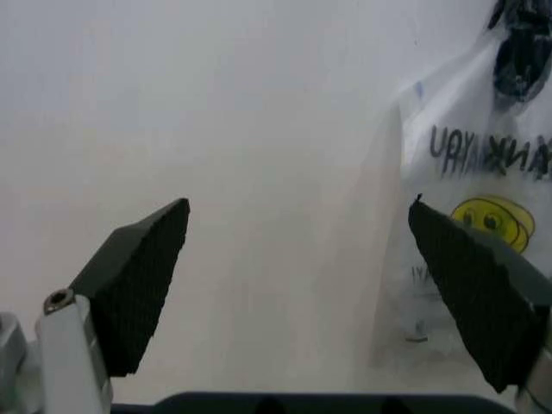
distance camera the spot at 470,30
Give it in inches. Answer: 14.9 in.
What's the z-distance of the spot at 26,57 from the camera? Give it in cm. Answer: 38.0 cm.
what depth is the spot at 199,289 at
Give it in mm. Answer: 466 mm.
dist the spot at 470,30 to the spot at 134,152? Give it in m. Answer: 0.490 m.
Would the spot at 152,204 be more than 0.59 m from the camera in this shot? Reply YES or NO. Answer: NO.
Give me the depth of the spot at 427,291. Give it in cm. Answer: 40.2 cm.
